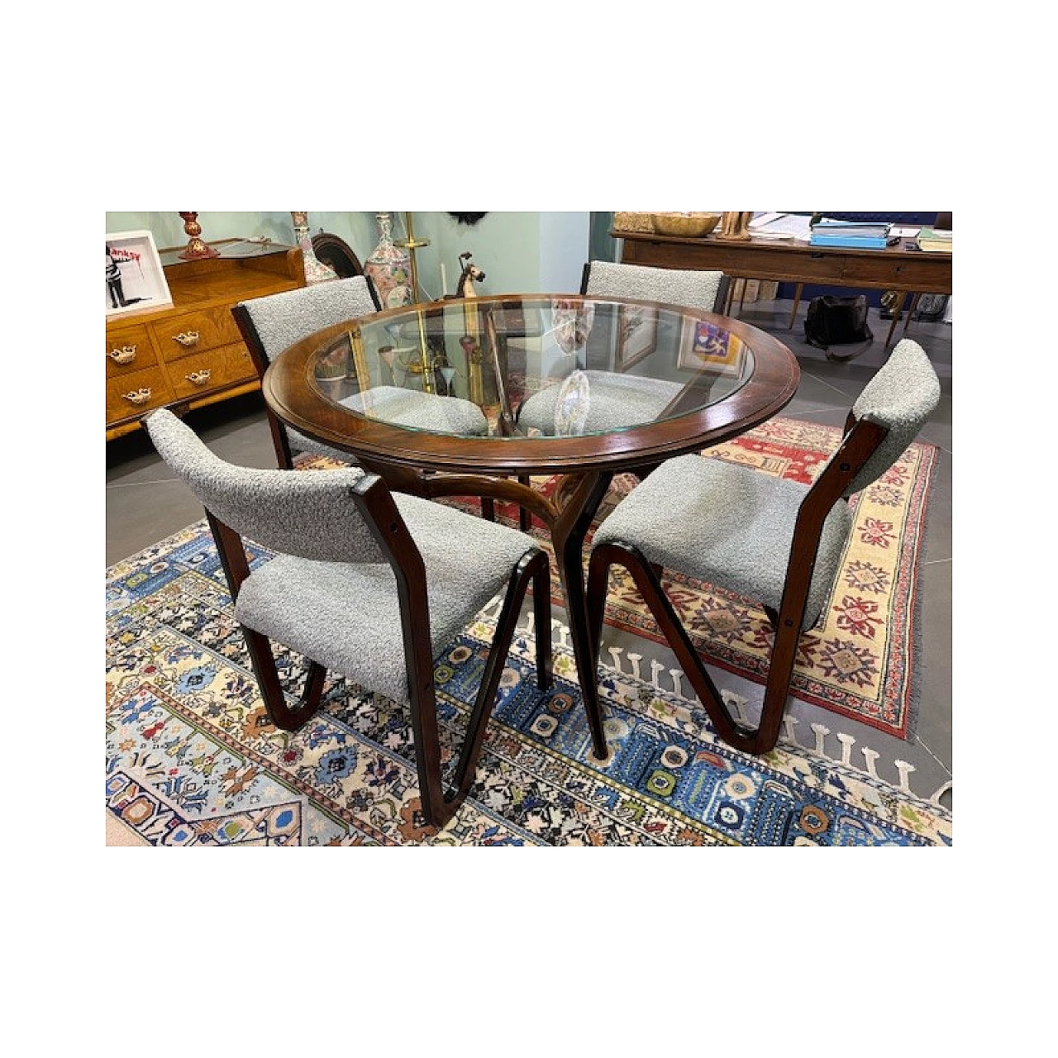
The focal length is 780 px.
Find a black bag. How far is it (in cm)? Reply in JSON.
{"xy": [837, 321], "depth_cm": 425.5}
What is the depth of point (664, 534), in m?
1.851
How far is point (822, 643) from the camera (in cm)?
223.5
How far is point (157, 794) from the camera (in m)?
1.904
